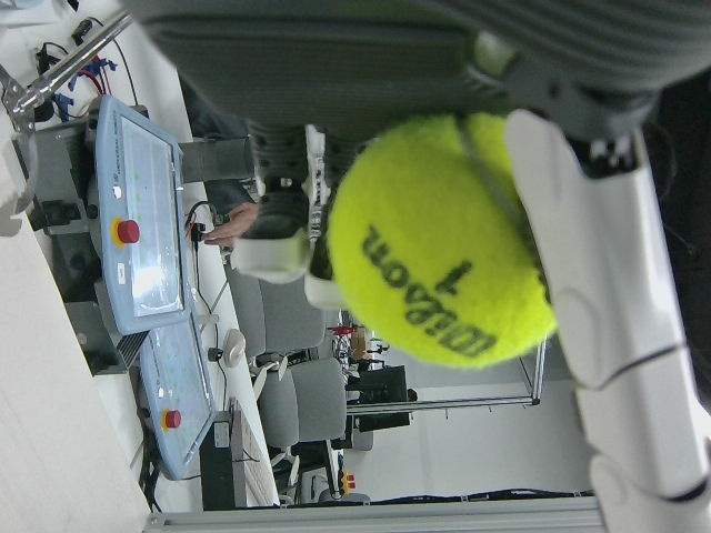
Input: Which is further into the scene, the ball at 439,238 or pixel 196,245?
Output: Pixel 196,245, by depth.
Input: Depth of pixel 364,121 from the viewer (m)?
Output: I'd estimate 0.099 meters.
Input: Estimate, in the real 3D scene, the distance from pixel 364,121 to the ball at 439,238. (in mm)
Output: I get 27 millimeters.
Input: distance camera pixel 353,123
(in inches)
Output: Around 3.9 inches.
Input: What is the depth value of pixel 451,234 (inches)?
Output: Somewhere near 3.7 inches.
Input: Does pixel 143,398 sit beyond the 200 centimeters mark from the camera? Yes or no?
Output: no
